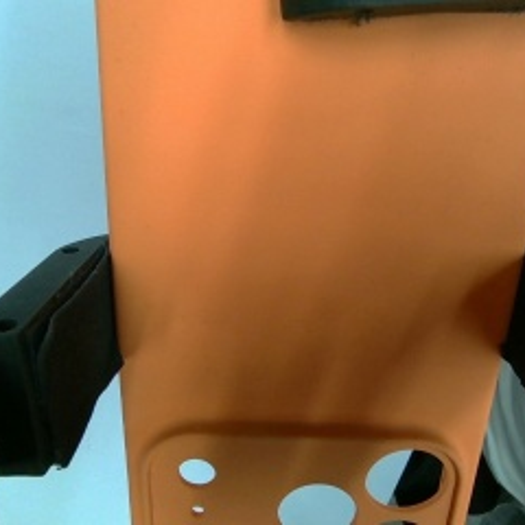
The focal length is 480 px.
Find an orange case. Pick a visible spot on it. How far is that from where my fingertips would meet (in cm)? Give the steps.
Where the fingertips would meet: at (320, 271), depth ≈ 11.2 cm
Orange case: at (327, 147), depth ≈ 7.5 cm
Forward = object depth − fingertip depth = 7.5 − 11.2 = -3.7 cm
Right of the fingertips ≈ -0.2 cm
Down from the fingertips ≈ -2.0 cm
Straight-line distance = √(forward² + right² + down²) = √((-3.7)² + (-0.2)² + (-2.0)²) = 4.2 cm
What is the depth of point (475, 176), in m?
0.077
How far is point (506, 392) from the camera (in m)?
0.300
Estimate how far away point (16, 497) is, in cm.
24.2
